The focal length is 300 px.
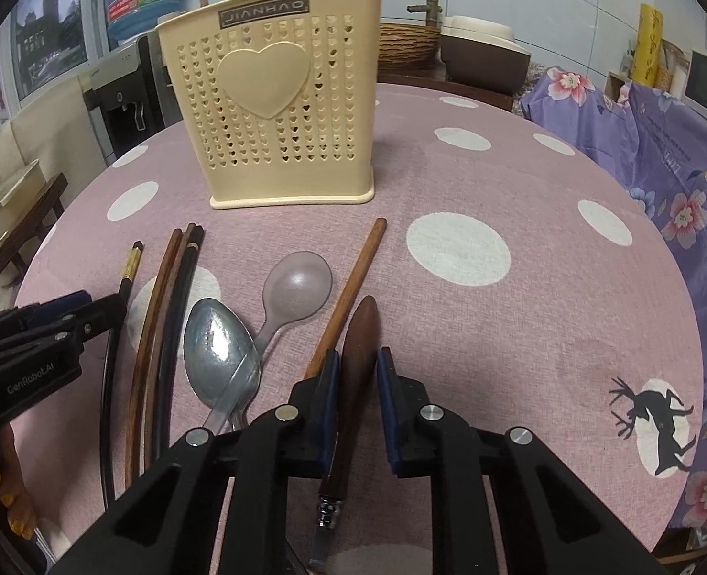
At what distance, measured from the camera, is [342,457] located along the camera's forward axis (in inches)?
3.91

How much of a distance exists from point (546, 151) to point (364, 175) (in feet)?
0.95

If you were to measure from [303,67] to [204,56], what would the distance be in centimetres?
6.3

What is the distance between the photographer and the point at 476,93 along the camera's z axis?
1.819 feet

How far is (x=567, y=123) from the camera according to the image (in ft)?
1.56

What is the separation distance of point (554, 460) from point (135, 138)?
3.790ft

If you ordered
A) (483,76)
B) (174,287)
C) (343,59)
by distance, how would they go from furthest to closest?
(483,76)
(174,287)
(343,59)

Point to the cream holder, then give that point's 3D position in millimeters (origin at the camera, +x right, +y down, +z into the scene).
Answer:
(280, 117), at (-46, -105, 157)

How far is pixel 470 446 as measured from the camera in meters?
0.06

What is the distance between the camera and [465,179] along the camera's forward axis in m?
0.24

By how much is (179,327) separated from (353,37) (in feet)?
0.61

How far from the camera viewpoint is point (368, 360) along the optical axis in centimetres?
12.4

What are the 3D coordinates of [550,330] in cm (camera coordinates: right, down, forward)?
(11.1, 2.5, 13.8)

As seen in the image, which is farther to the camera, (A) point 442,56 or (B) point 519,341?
(A) point 442,56

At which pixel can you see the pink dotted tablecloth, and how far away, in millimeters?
(524, 347), 132 millimeters

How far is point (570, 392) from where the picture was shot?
0.371 feet

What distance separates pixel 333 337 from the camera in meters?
0.14

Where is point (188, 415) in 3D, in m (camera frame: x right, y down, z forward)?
(-0.077, 0.060, 0.112)

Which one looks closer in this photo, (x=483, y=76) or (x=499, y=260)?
(x=499, y=260)
